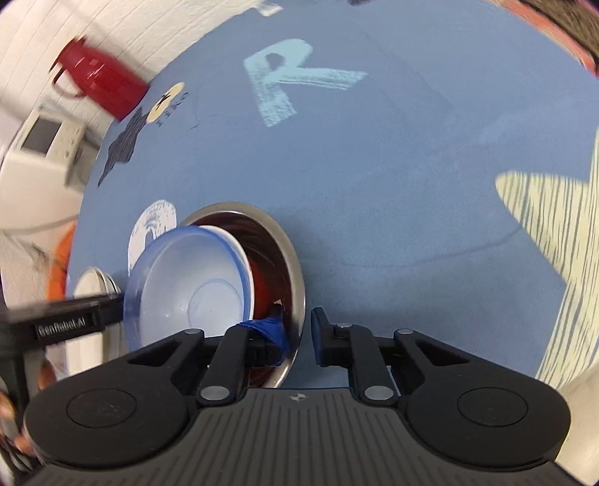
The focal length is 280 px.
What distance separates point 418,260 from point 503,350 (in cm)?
7.9

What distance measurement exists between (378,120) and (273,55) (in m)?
0.234

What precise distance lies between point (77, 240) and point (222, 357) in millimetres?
590

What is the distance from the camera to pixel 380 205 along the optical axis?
187mm

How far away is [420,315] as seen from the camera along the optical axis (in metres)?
0.152

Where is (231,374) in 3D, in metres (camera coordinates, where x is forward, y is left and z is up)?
(0.064, 0.017, -0.033)

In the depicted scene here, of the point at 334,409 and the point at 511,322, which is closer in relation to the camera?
the point at 334,409

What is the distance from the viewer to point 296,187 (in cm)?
22.6

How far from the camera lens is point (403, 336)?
86mm

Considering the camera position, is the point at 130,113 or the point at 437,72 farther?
the point at 130,113

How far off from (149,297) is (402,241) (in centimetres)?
16.7

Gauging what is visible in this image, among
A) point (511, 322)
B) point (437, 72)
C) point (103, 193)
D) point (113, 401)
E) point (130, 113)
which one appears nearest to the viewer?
point (113, 401)

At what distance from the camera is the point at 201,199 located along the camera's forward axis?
0.279 m

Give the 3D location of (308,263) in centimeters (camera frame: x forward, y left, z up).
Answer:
(19.8, -0.6, -1.3)

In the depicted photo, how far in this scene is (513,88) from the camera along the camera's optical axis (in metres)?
0.161

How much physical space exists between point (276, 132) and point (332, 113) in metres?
0.060

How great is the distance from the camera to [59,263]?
0.653 m

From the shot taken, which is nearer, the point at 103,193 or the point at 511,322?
the point at 511,322

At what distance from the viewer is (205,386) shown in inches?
2.27

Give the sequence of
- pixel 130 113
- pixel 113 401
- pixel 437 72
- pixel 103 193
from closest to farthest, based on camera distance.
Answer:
pixel 113 401, pixel 437 72, pixel 103 193, pixel 130 113

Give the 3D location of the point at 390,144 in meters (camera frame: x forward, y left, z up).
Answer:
(0.200, -0.071, 0.078)

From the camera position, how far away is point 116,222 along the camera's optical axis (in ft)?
1.211

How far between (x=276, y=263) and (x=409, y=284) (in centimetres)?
8.3
